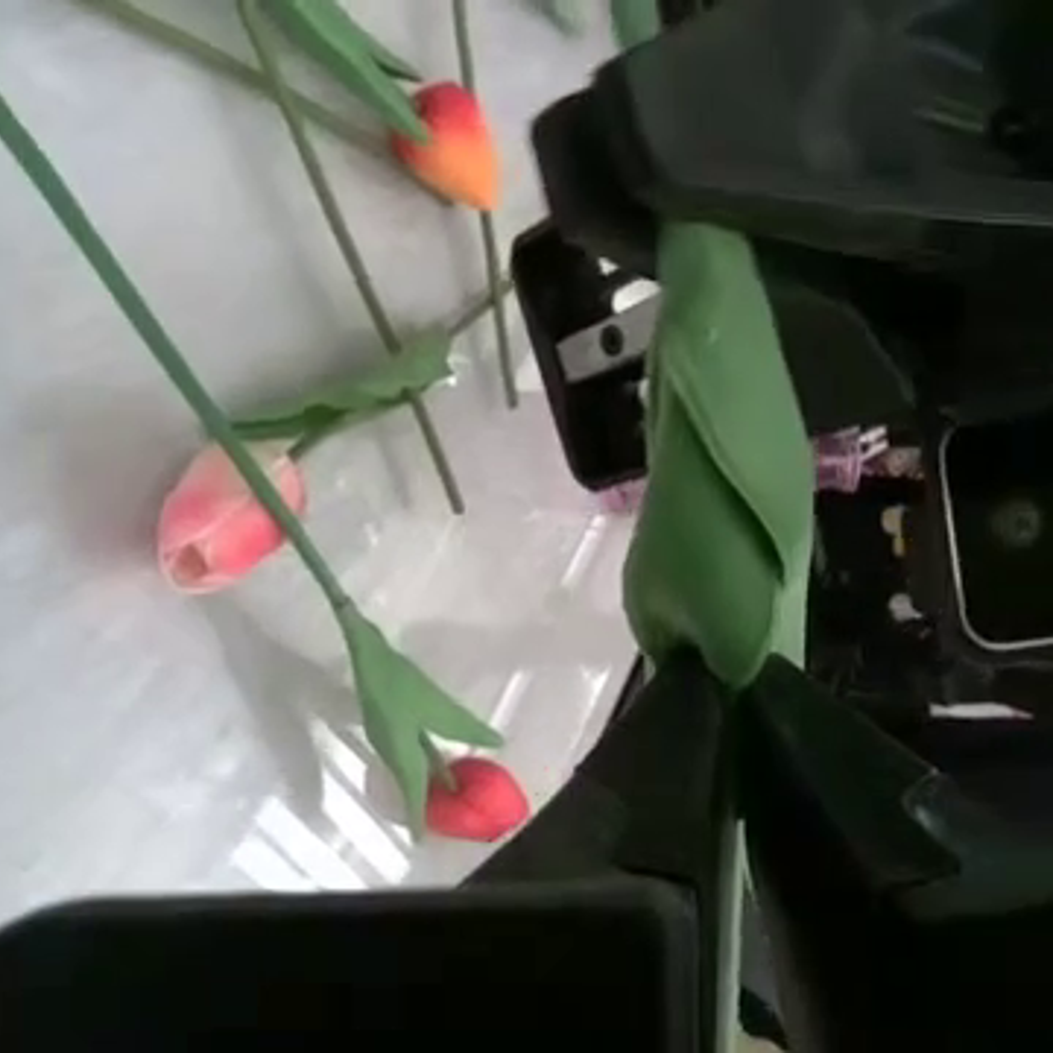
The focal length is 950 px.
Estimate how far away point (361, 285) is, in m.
0.33
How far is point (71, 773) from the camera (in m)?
0.24
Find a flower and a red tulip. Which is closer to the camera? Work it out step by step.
Flower: at (478, 802), depth ≈ 36.9 cm
Red tulip: at (451, 165), depth ≈ 33.5 cm
Compare the depths: 33.5 < 36.9
Closer to the camera: red tulip
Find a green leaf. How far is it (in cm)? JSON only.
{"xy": [355, 59], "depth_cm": 30.1}
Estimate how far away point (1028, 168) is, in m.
0.12
